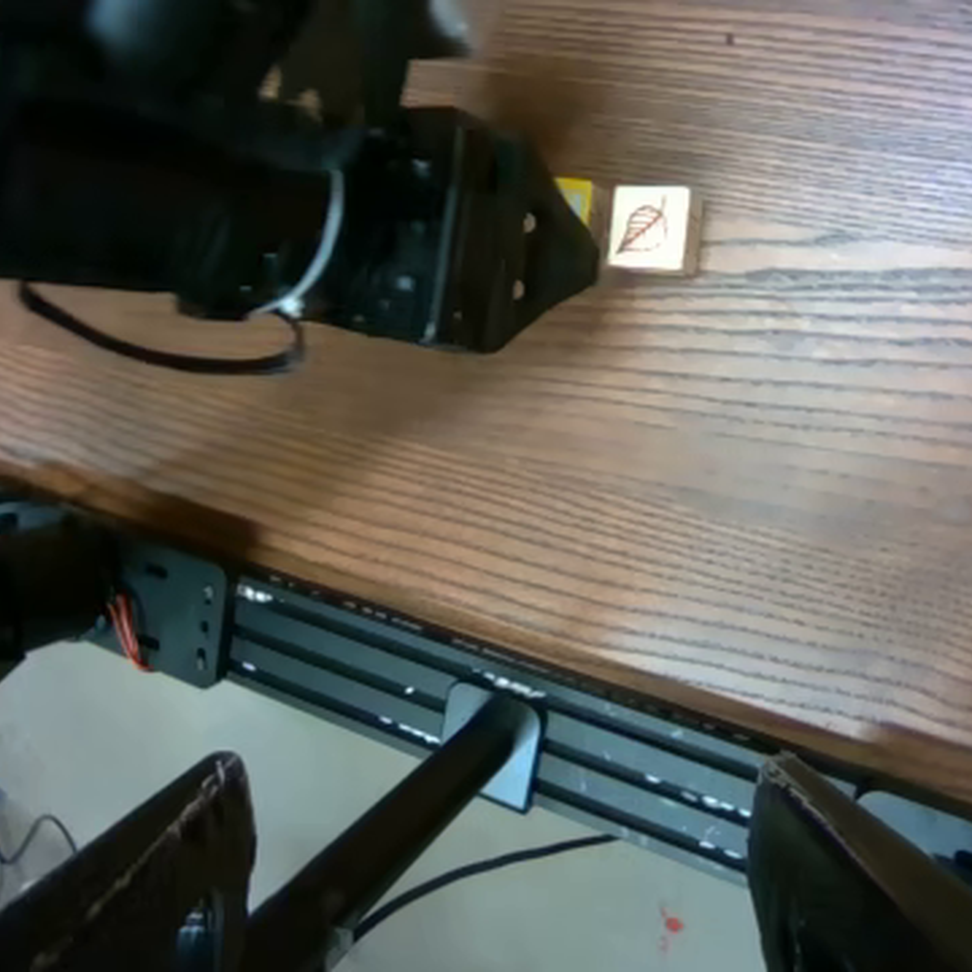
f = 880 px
How far should the jaws open to grab the pale block? No need to be exact. -> ~3 centimeters.
What's the z-distance of the pale block from the camera? No need to be exact. -> ~33 centimeters.
